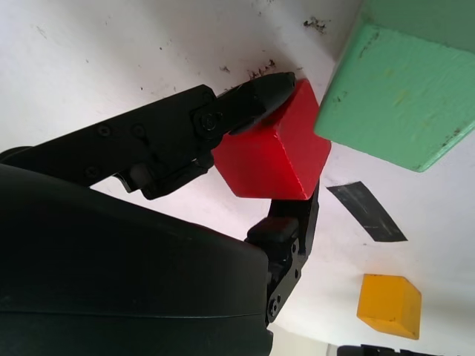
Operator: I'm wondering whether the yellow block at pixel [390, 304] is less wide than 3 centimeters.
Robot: No
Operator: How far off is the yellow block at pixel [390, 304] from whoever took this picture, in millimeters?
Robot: About 293 millimeters
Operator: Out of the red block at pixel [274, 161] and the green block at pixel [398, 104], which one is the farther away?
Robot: The red block
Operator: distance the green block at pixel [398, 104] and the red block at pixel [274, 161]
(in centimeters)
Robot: About 5.4 centimeters
